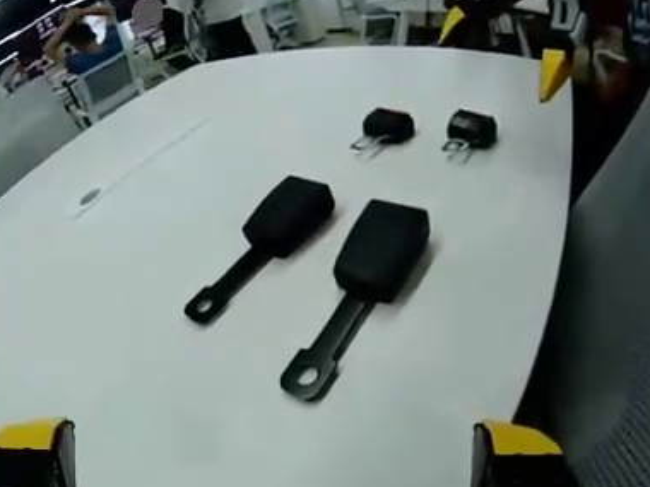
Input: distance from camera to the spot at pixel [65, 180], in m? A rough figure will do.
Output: 0.53 meters.
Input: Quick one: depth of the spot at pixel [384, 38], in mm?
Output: Depth: 2187 millimeters.
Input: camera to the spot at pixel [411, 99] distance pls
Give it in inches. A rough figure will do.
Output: It's about 18 inches away.
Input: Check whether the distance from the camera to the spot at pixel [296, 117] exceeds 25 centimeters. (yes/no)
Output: yes
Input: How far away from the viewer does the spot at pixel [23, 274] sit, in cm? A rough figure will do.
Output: 34 centimeters or so.
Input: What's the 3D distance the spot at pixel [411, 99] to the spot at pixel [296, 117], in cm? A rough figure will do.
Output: My estimate is 16 centimeters.
